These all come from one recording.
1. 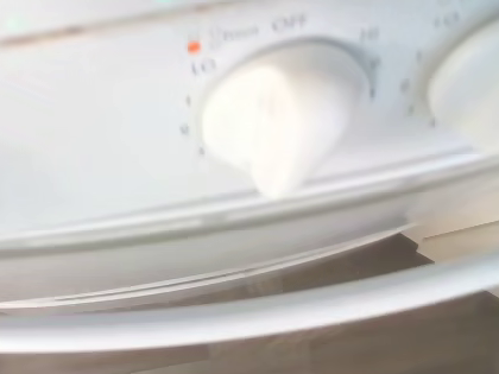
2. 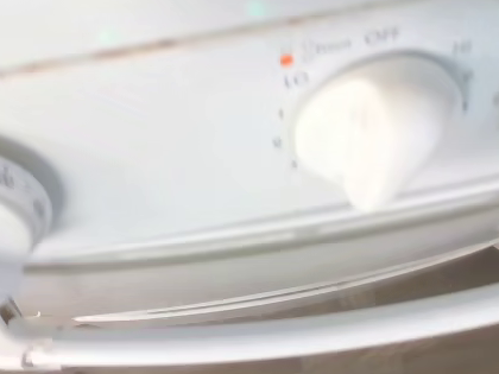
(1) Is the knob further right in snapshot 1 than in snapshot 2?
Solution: no
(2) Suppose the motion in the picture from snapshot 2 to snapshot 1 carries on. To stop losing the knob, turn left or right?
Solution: left
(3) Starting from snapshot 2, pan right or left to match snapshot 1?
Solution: right
